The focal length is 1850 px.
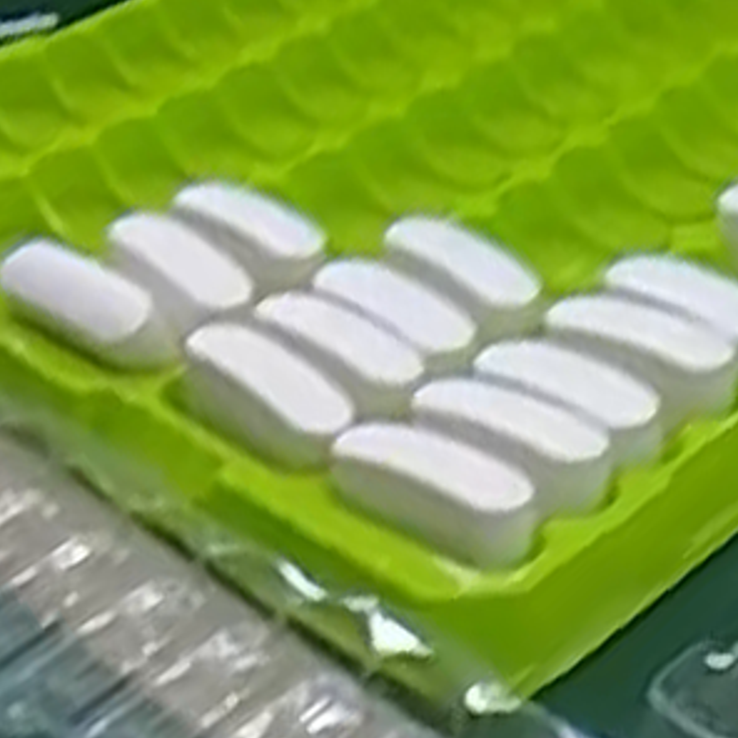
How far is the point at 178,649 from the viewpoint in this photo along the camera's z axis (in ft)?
1.639

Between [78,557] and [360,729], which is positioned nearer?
[360,729]

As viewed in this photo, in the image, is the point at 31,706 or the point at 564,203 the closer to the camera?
the point at 31,706

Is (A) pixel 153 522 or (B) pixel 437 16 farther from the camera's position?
(B) pixel 437 16

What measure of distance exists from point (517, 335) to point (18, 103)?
0.922 ft

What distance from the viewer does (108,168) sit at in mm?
711

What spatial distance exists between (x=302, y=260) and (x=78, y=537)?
12.4 centimetres

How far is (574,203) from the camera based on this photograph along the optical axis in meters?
0.668

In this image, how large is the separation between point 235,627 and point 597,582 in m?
0.098

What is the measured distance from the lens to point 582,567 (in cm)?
49.7

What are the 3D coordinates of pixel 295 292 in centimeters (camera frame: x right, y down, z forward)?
(-2.3, -2.4, 59.9)

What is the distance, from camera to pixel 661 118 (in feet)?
2.280

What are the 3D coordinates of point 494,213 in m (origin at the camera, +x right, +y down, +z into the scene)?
(0.045, -0.056, 0.659)

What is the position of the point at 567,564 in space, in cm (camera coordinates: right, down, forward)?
(5.3, 5.2, 49.4)

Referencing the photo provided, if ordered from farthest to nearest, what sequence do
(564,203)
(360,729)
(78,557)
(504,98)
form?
(504,98) → (564,203) → (78,557) → (360,729)

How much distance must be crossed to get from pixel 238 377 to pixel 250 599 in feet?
0.273

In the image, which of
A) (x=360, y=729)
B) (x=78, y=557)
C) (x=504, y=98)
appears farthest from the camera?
(x=504, y=98)

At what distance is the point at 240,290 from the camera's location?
1.945ft

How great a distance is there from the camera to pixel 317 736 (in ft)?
1.556

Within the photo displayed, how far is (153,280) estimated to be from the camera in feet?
1.933

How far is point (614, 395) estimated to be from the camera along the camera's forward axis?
21.25 inches

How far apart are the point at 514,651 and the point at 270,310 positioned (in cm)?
15.6

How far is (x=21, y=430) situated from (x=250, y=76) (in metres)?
0.252
